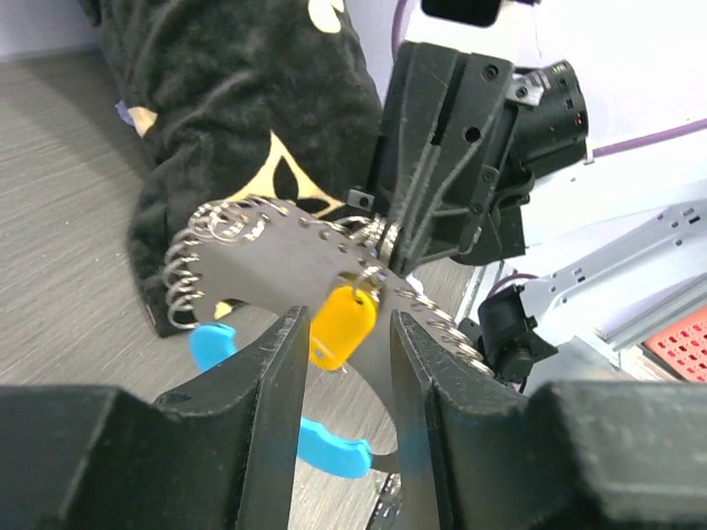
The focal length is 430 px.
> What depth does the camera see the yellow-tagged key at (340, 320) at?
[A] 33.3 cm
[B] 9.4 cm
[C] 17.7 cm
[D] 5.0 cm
[C]
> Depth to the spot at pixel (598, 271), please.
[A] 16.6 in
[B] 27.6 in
[A]
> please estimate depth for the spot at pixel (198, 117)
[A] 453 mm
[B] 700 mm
[A]
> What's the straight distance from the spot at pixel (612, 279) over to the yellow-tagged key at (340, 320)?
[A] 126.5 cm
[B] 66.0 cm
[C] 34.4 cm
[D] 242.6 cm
[C]
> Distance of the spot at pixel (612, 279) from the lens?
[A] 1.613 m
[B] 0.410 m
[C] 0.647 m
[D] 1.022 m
[B]
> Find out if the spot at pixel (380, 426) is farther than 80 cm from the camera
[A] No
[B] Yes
[A]
